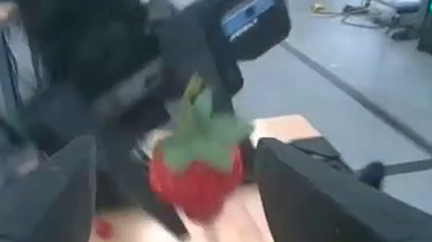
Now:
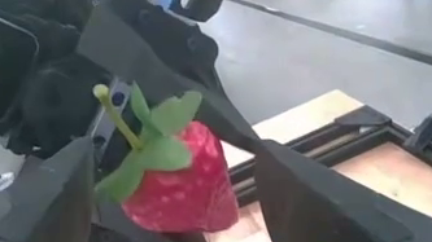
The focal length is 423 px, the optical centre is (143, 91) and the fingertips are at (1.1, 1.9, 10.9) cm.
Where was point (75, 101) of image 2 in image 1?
[117, 60]
